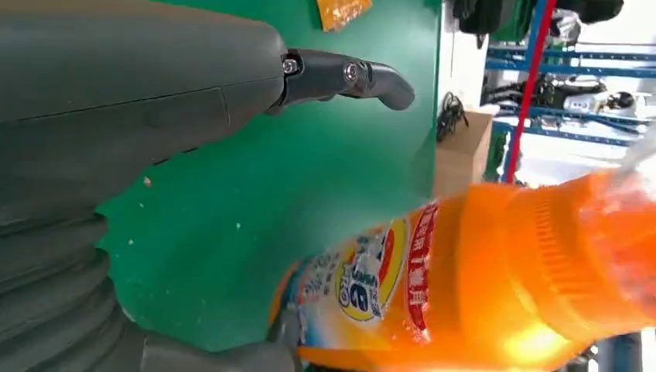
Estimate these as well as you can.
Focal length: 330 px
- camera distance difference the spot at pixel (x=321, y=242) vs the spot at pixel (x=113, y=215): 10.2 inches
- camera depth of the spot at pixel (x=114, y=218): 9.8 inches
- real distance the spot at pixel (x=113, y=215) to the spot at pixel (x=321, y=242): 12.0 inches
